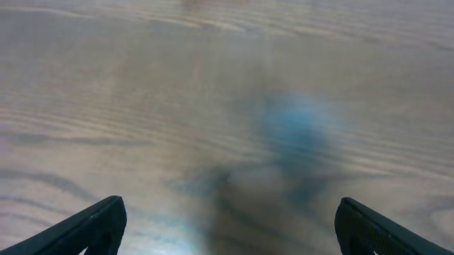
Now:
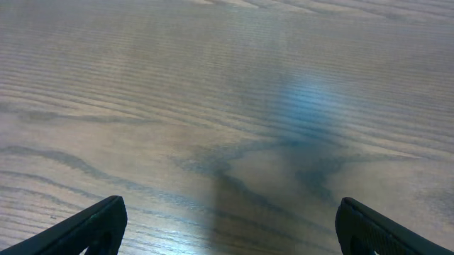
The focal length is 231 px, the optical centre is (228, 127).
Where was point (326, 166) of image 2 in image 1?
[311, 185]
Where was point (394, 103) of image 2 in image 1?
[373, 122]
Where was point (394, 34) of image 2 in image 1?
[372, 56]
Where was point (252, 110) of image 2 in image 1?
[239, 131]
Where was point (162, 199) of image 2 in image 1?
[153, 220]
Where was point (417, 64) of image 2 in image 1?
[393, 85]
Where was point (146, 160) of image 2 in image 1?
[137, 182]
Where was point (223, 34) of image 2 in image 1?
[212, 56]
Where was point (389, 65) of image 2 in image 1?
[367, 86]
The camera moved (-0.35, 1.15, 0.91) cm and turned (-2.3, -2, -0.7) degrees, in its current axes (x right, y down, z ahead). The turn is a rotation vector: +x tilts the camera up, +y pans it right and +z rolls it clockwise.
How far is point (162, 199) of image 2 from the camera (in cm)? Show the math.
In image 1: (153, 220)
Lens distortion: small
Without the rotation = (153, 220) rotated by (2.3, 2, 0.7) degrees = (162, 208)
Disparity in y = 208 − 199 = 9 px, too small to triangulate
Depth by eye ≈ 20.5 cm
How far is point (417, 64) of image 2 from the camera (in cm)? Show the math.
In image 1: (393, 85)
Lens distortion: small
Without the rotation = (393, 85) rotated by (2.3, 2, 0.7) degrees = (407, 76)
Disparity in y = 76 − 64 = 12 px
Pixels from centre = 76 − 127 = -51 px
Depth = (focal length × move down − pixels from centre × move ahead) ÷ disparity = (231 × 1.15 − (-51) × 0.91) ÷ 12 = (265.65 − (-46.41)) ÷ 12 = 312.06 ÷ 12 = 26.0 cm
